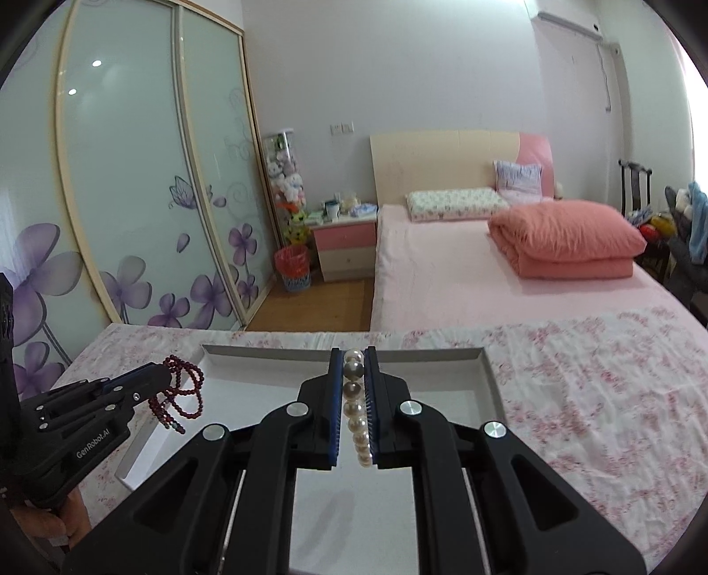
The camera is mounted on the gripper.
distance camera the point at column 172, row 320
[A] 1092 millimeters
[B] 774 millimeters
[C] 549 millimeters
A

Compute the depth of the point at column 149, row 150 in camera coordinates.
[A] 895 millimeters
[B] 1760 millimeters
A

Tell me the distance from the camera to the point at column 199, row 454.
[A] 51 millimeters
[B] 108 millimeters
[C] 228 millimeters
A

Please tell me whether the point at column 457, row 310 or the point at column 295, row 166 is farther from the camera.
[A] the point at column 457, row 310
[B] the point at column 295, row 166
B

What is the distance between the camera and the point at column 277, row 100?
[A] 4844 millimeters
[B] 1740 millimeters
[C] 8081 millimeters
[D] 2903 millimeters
B

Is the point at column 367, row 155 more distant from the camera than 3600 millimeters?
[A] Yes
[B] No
B

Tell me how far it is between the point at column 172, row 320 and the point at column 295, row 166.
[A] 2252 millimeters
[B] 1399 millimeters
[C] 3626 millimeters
B

